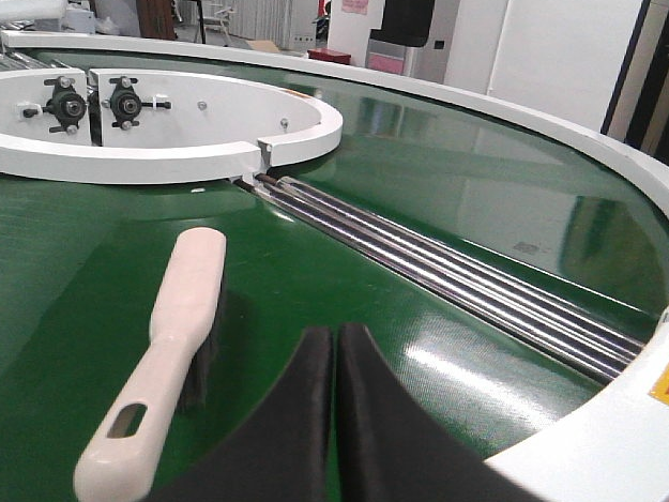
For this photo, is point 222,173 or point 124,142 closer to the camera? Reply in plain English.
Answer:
That would be point 222,173.
